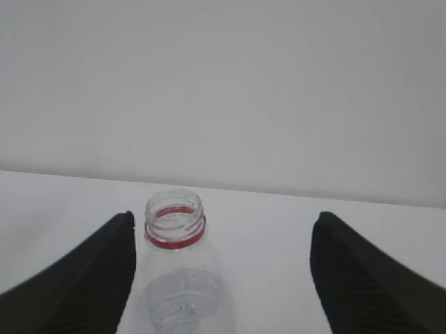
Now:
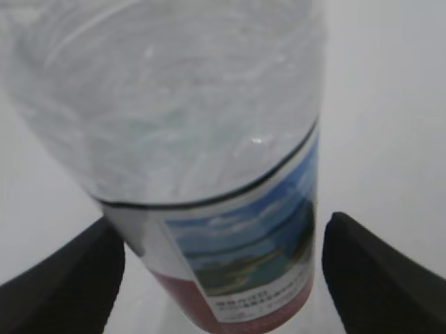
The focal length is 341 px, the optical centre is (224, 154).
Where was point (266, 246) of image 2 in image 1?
out of view
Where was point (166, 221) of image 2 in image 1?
out of view
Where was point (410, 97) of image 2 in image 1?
[306, 295]
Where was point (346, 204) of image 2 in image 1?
out of view
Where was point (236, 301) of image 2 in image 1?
out of view
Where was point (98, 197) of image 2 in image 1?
out of view
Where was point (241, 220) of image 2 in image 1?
out of view
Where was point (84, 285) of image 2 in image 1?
on the gripper
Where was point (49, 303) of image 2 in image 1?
on the gripper
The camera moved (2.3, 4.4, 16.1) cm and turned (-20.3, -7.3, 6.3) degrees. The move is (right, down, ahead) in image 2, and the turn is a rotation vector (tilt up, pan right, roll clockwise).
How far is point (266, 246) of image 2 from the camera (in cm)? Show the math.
In image 1: out of view, so can't triangulate
Depth ≈ 8.3 cm
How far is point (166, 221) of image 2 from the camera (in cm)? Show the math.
In image 1: out of view, so can't triangulate
Depth ≈ 6.9 cm
